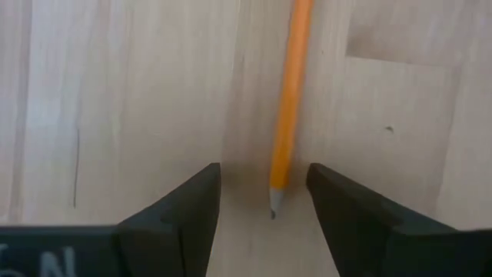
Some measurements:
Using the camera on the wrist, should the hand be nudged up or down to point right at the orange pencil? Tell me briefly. Up, toward the orange pencil.
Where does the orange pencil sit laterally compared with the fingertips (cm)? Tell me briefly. Looks like 0.3 centimetres right.
